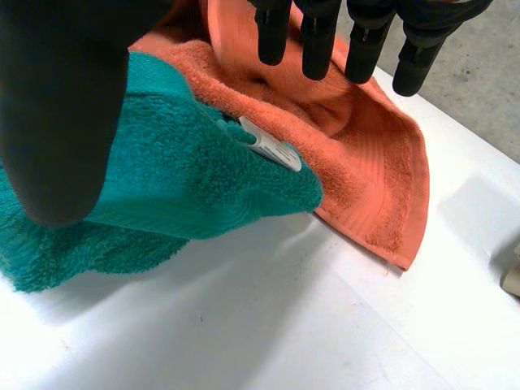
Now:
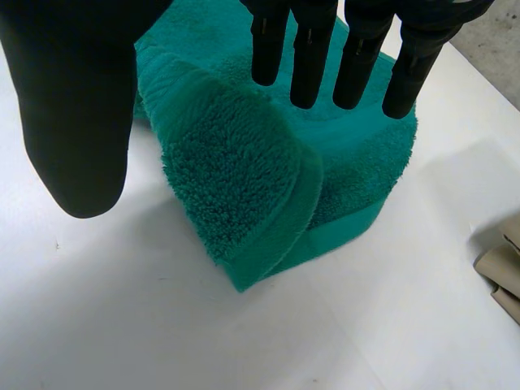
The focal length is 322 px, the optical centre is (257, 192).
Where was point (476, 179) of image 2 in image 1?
[478, 211]
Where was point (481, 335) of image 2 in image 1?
out of view
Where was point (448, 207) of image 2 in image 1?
[464, 238]
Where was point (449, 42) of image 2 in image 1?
[420, 95]
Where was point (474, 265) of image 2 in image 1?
[501, 285]
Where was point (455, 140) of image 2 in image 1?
[452, 180]
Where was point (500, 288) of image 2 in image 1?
out of view
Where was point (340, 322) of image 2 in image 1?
[416, 350]
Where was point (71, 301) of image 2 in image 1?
[224, 362]
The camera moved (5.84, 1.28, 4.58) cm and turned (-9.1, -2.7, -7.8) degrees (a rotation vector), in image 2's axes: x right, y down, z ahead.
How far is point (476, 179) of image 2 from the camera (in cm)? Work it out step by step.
Match in image 1: (478, 211)
Lens distortion: small
Without the rotation = (478, 211) rotated by (9.1, 2.7, 7.8) degrees = (499, 192)
Shift in x = 499 - 476 = 23 px
Pixels from centre = 499 - 257 = 242 px
Depth = (focal length * move right - pixels from centre * move ahead) / shift = (322 * 5.84 - 242 * 4.58) / 23 = (1880.48 - 1108.36) / 23 = 772.12 / 23 = 33.6 cm
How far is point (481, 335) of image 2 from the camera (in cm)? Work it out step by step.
Match in image 1: out of view, so can't triangulate
Depth ~ 22.1 cm
